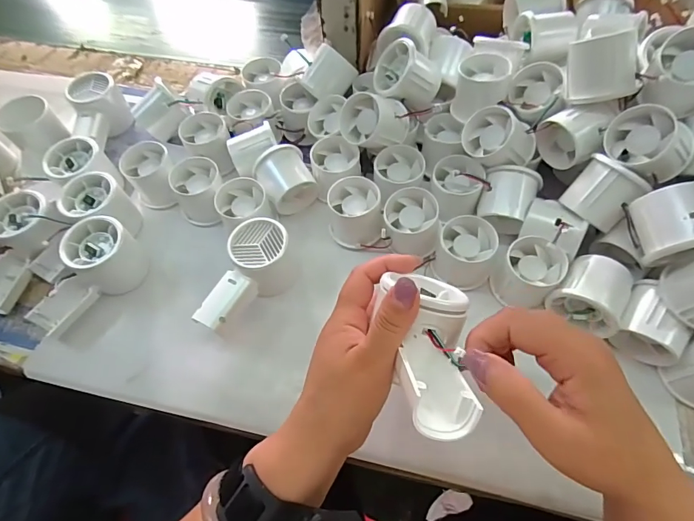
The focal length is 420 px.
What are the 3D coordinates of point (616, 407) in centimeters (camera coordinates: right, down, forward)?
(13.4, 7.3, 20.8)

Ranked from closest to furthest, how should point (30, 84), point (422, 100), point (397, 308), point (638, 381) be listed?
1. point (397, 308)
2. point (638, 381)
3. point (422, 100)
4. point (30, 84)

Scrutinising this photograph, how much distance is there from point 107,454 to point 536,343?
0.674 meters

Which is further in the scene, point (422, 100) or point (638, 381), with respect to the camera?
point (422, 100)

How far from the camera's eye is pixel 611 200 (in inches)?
14.13

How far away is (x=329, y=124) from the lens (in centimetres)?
46.7

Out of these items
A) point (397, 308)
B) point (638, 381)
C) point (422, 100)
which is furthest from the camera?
point (422, 100)

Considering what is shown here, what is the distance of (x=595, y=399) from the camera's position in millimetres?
209

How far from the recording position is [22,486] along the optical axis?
0.537m

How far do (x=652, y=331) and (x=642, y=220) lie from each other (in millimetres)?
88

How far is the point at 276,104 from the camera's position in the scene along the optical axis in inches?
19.26

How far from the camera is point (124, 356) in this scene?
0.386m

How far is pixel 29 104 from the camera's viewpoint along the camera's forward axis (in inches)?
18.76

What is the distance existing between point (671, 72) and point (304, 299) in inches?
14.46

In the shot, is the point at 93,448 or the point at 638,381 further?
the point at 93,448

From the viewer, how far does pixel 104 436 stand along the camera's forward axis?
64.1cm

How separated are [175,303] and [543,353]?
33.2 cm

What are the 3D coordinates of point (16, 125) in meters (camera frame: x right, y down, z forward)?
(-0.373, -0.152, 0.473)

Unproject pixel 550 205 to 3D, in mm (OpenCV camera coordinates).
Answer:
(188, -51, 386)

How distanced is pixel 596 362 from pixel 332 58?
396 mm

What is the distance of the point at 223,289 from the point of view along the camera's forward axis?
1.213ft

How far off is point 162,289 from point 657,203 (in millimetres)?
440
